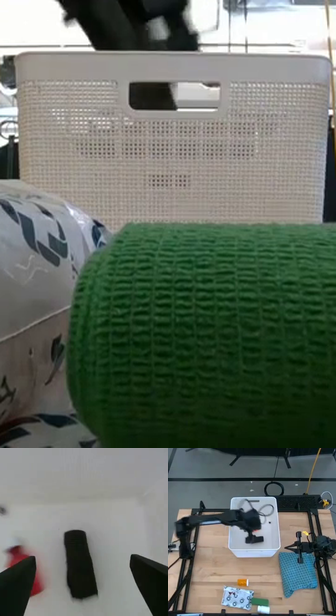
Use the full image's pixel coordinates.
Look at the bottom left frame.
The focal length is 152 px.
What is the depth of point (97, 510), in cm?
28.1
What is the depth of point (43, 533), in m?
0.291
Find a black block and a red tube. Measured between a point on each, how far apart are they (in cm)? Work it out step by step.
Black block: pixel (80, 570), depth ≈ 23.1 cm
Red tube: pixel (17, 557), depth ≈ 28.0 cm
Offset across the image ≈ 11.4 cm
Depth offset = 28.0 - 23.1 = 4.9 cm
Distance = sqrt(offset across the image^2 + depth offset^2) = sqrt(11.4^2 + 4.9^2) = 12.4 cm
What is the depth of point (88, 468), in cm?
18.6
